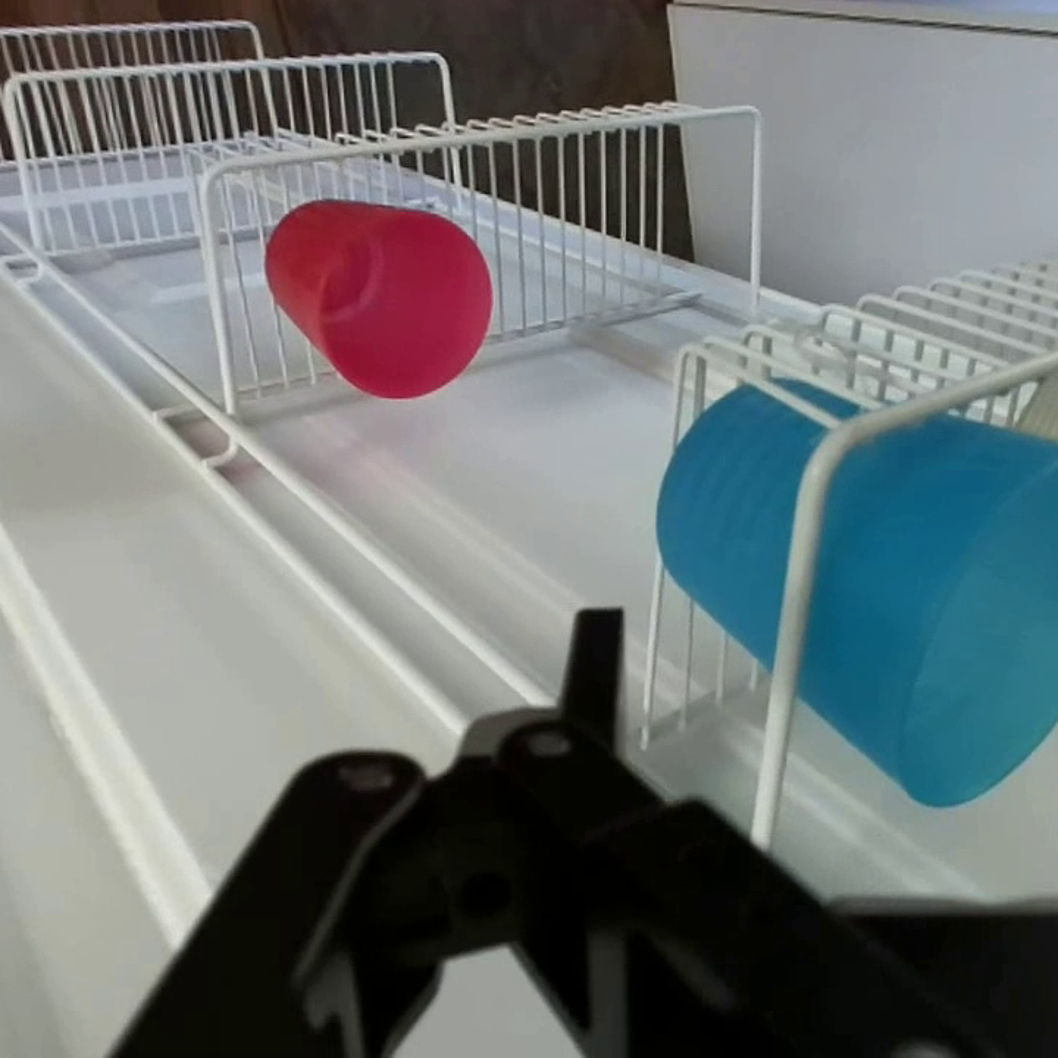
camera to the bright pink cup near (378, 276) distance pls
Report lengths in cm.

Roughly 44.8 cm from the viewpoint.

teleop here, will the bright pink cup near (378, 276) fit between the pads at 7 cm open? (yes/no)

no

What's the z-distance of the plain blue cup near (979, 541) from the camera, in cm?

19.8 cm, roughly.

